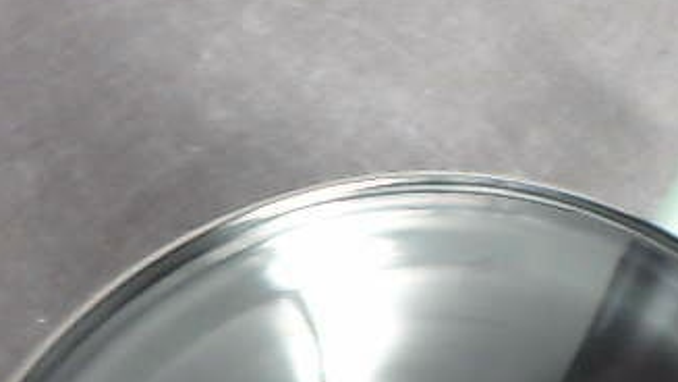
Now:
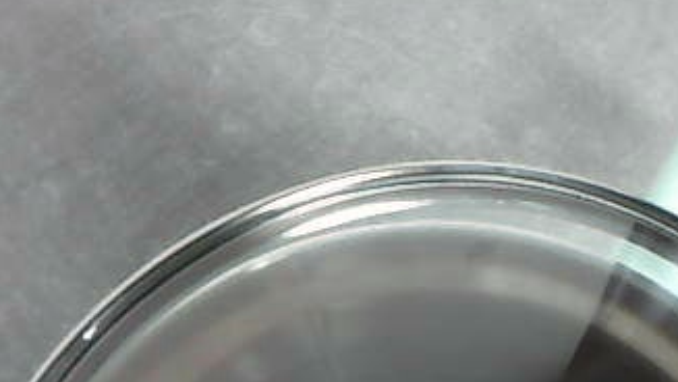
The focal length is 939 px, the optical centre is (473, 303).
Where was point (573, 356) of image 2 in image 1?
moved
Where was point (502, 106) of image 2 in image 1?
[504, 106]
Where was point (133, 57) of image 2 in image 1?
[119, 37]
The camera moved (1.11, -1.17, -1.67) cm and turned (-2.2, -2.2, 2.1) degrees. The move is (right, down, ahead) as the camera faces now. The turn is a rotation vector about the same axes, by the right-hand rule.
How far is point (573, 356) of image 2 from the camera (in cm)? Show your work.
Match in image 1: it moved, so can't triangulate
Depth ≈ 17.8 cm
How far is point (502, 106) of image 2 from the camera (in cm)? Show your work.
Match in image 1: (504, 106)
Lens distortion: small
With the camera's turn undone = (504, 106) rotated by (2.2, 2.2, -2.1) degrees = (533, 66)
Shift in y = 66 − 106 = -40 px
Pixels from centre = 66 − 303 = -237 px
Depth = (focal length × move down − pixels from centre × move ahead) ÷ shift = (939 × (-1.17) − (-237) × (-1.67)) ÷ (-40) = (-1098.63 − 395.79) ÷ (-40) = -1494.42 ÷ (-40) = 37.4 cm
